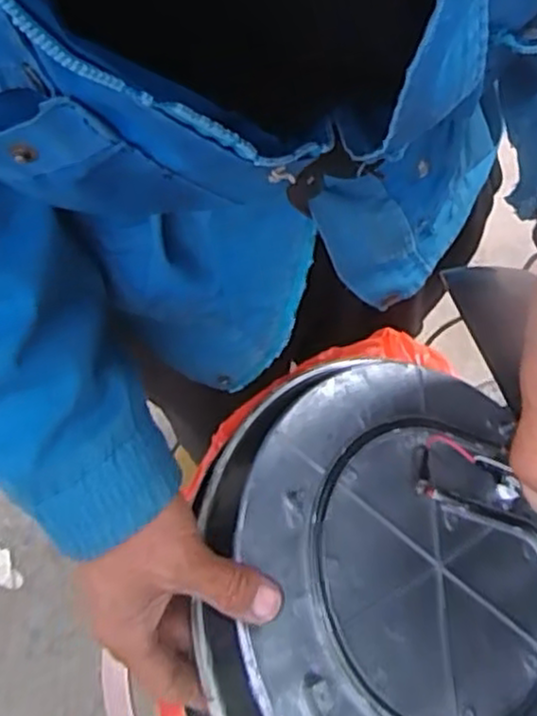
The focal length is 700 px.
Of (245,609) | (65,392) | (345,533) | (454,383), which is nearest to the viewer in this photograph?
(65,392)

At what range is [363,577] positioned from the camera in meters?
0.491

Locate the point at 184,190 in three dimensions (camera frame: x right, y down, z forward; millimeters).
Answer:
(-35, -72, 294)

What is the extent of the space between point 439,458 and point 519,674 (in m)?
0.134

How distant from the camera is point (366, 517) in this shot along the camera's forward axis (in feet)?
1.666

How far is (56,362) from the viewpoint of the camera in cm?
39.1

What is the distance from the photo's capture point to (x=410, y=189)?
411 millimetres

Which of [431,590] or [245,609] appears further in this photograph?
[431,590]

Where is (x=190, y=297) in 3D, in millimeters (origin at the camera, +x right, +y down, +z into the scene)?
(-45, -41, 439)

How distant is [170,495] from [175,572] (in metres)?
0.037

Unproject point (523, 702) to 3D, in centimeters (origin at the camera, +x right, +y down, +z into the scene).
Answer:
(16.3, 20.2, 50.0)

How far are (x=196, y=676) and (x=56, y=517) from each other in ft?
0.439

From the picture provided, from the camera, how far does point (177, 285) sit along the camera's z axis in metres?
0.430

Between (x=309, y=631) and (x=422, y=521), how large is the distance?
0.357 ft

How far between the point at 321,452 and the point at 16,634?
92.4 cm

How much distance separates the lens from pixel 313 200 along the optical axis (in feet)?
1.277

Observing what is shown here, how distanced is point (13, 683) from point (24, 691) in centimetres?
2.0

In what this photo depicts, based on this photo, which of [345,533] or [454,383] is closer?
[345,533]

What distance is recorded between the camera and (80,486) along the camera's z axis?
0.399 meters

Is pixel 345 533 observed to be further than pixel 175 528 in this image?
Yes

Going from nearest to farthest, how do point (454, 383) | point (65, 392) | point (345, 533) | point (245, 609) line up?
point (65, 392)
point (245, 609)
point (345, 533)
point (454, 383)

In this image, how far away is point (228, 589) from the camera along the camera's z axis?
42.9 cm

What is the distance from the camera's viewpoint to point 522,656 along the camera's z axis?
0.511 m
